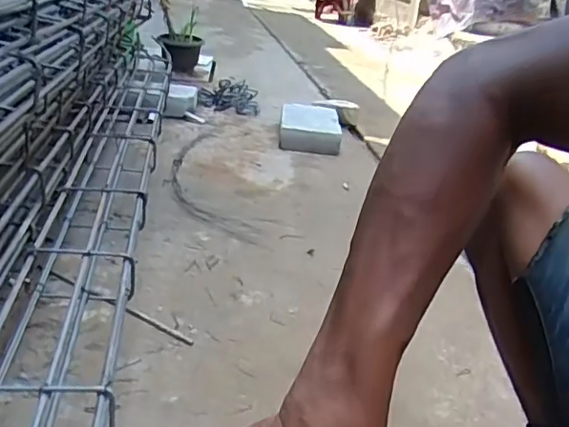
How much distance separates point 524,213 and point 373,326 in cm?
27.1

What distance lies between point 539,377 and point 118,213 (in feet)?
2.97

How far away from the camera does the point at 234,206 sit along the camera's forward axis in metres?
1.30

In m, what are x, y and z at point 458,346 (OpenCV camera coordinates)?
(0.277, 0.212, 0.904)

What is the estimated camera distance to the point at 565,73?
297 mm

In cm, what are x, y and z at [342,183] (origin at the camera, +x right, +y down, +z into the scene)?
(15.2, -7.9, 149.5)

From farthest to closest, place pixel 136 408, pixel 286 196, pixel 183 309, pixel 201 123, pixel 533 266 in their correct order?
pixel 201 123
pixel 286 196
pixel 183 309
pixel 136 408
pixel 533 266

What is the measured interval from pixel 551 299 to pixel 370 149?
1.41 m

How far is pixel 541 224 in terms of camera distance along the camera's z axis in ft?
1.66

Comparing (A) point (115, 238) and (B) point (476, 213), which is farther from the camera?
(A) point (115, 238)

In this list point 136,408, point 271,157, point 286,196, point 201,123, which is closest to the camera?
point 136,408

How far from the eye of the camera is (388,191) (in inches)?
12.69

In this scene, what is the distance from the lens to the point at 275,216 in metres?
1.26

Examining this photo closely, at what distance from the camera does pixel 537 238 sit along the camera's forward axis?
20.15 inches

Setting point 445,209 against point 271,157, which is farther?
point 271,157

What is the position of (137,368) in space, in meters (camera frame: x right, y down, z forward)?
(-0.203, 0.215, 0.794)

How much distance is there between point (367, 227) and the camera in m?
0.32

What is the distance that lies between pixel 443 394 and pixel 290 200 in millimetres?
659

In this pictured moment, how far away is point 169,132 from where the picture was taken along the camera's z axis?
171.2 cm

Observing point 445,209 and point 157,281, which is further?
point 157,281

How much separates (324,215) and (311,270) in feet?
0.76

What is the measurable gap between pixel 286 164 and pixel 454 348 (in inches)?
33.21

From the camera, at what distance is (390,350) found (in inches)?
11.59
